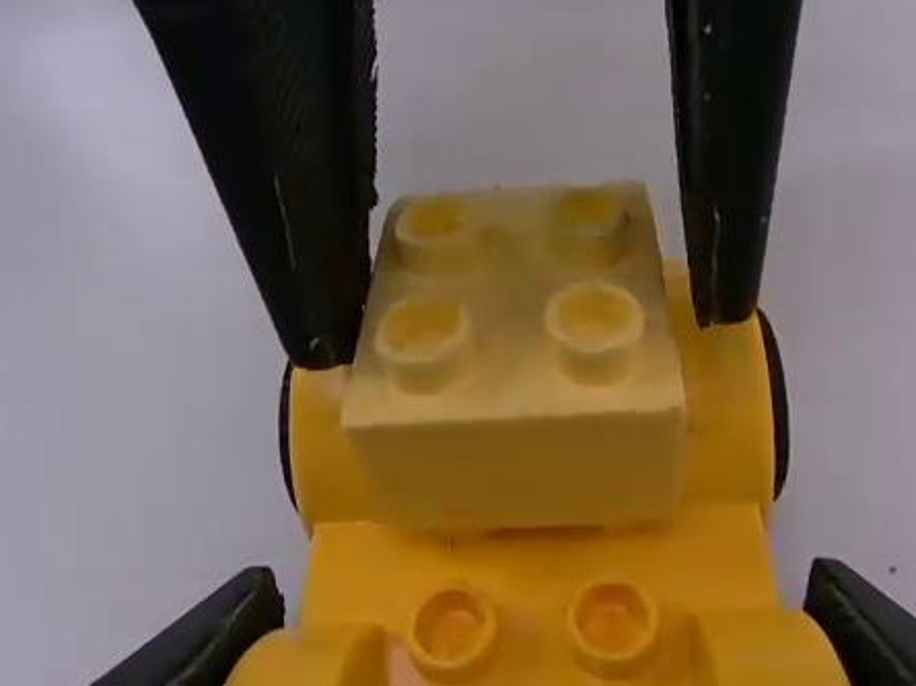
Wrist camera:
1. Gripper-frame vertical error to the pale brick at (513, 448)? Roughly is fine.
up by 3 centimetres
